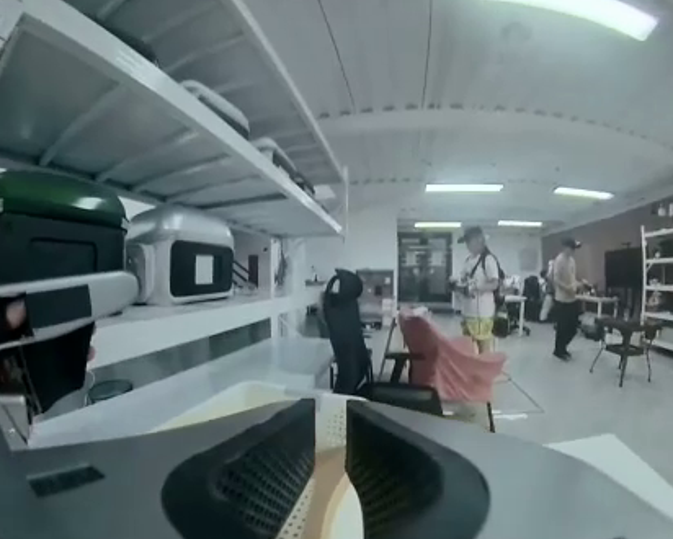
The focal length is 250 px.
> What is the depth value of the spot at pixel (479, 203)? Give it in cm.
approx. 493.1 cm
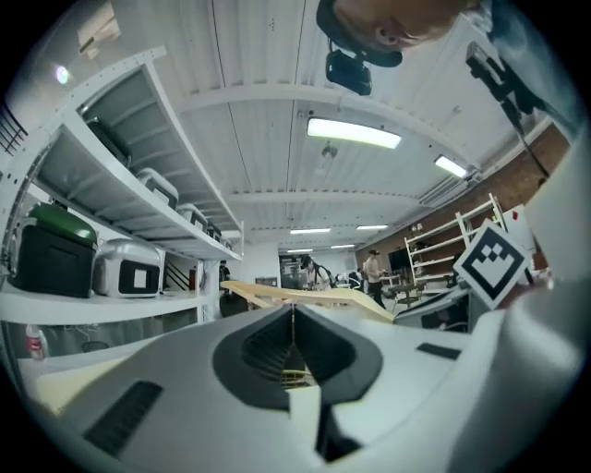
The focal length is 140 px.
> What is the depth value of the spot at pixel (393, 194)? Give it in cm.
approx. 311.8 cm
